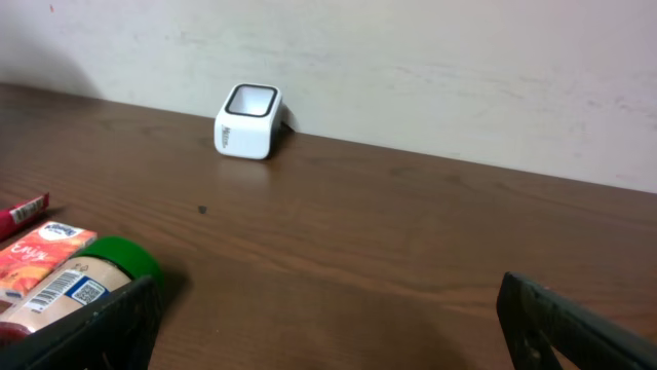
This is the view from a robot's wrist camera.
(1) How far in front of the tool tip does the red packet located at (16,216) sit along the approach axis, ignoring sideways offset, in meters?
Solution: About 0.213m along the axis.
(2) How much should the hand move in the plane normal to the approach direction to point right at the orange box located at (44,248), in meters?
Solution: It's 0.245m to the left and 0.099m down.
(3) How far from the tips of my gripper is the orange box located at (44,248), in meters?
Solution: Estimated at 0.311m.
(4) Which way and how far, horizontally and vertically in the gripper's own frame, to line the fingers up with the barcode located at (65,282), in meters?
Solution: The gripper should go 0.168m to the left and 0.074m down.
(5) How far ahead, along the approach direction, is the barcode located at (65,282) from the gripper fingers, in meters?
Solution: The barcode located at (65,282): 0.093m.
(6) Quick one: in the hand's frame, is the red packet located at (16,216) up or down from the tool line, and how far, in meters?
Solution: You'd move 0.096m down.
